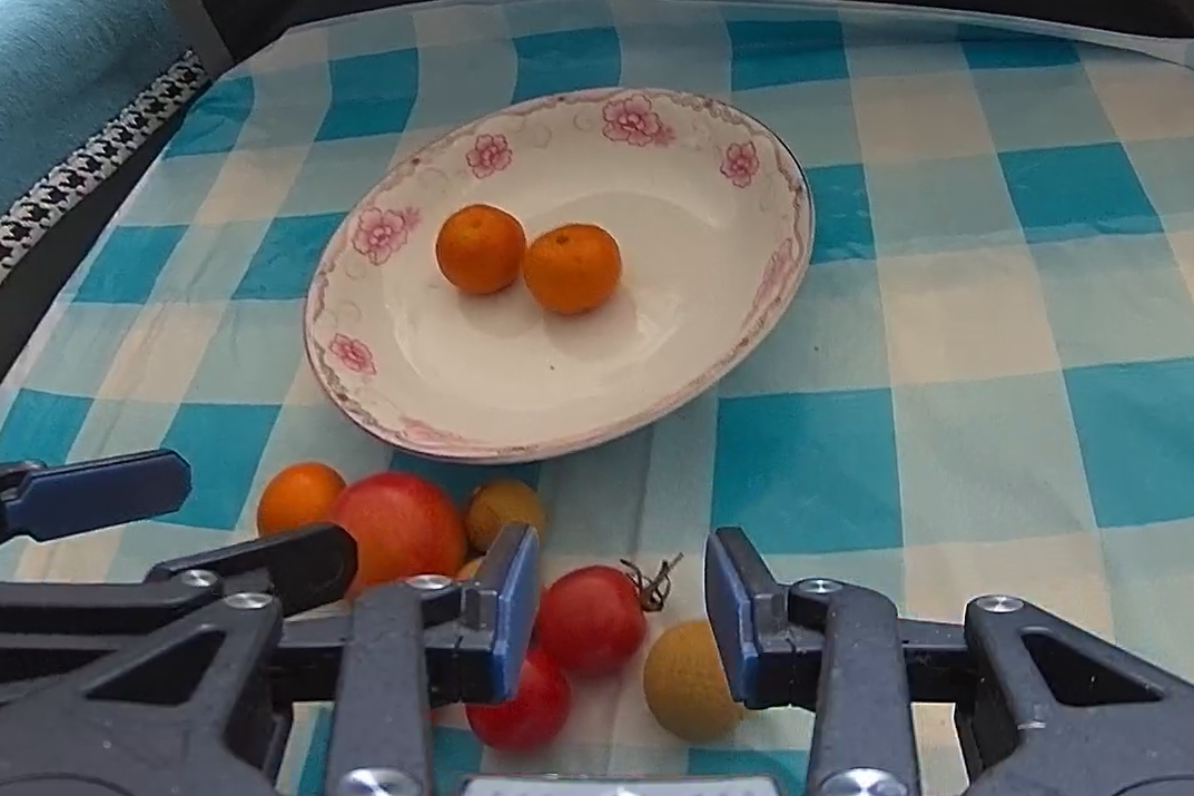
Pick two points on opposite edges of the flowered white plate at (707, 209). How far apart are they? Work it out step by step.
Actual span ~ 18.0 cm
Edge pixels: (316, 375), (801, 172)
Span in pixels = sqrt((801 - 316)**2 + (375 - 172)**2) = 526 px
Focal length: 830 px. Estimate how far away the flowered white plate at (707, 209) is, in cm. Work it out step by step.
Distance = focal length * actual span / span in pixels = 830 * 18.0 / 526 = 28.4 cm
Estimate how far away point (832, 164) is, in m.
0.325
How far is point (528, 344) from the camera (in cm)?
29.4
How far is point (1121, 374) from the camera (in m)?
0.228
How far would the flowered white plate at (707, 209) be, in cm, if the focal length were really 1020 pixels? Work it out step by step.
Distance = focal length * actual span / span in pixels = 1020 * 18.0 / 526 = 34.9 cm
